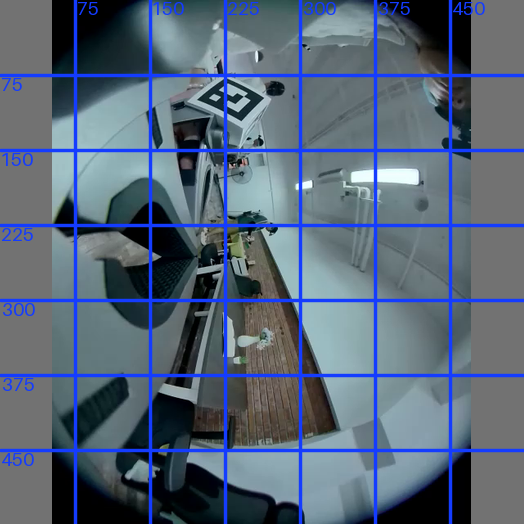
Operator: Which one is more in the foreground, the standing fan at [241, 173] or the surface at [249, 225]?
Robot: surface at [249, 225]
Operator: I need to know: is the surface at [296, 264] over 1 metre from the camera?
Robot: yes
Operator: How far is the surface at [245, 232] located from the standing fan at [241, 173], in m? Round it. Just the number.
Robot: 3.1
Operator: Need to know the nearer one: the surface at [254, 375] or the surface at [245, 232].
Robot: surface at [254, 375]
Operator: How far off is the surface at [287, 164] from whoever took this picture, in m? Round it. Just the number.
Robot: 4.1
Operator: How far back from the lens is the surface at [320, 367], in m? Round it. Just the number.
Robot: 0.8
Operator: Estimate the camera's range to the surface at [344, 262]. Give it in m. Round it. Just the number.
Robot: 2.1
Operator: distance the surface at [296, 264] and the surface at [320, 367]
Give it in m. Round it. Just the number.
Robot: 1.7
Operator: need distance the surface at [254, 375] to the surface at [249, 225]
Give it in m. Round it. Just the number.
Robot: 2.4
